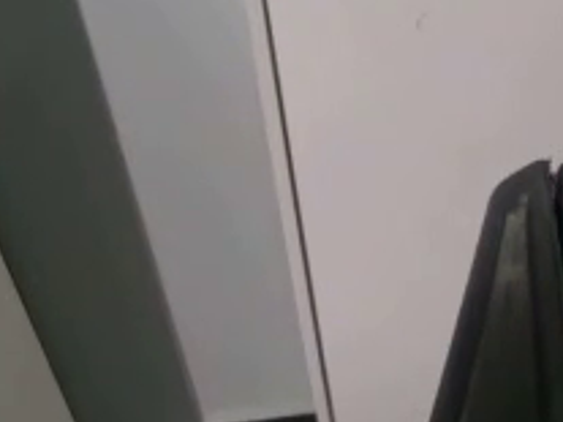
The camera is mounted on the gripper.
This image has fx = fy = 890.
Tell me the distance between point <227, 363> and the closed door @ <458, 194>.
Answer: Roughly 54.3cm.
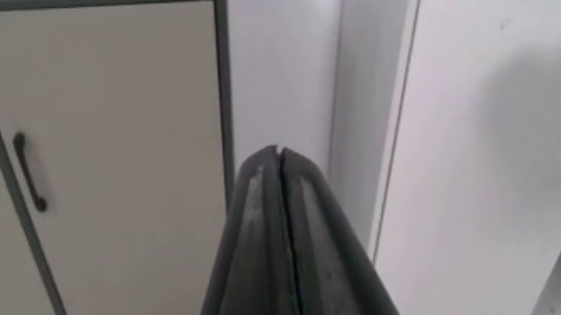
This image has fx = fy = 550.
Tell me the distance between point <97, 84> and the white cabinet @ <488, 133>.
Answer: Roughly 40.7cm.
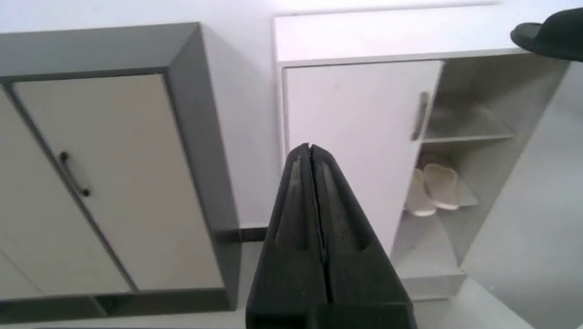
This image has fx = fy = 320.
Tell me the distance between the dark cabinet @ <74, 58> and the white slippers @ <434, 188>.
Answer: Roughly 81.1cm.
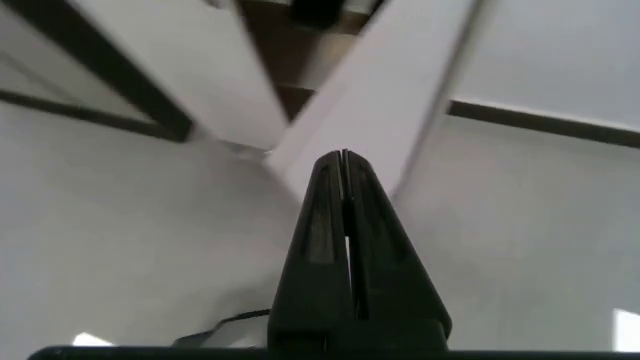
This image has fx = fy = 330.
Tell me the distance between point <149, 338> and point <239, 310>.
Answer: Roughly 30.0cm.
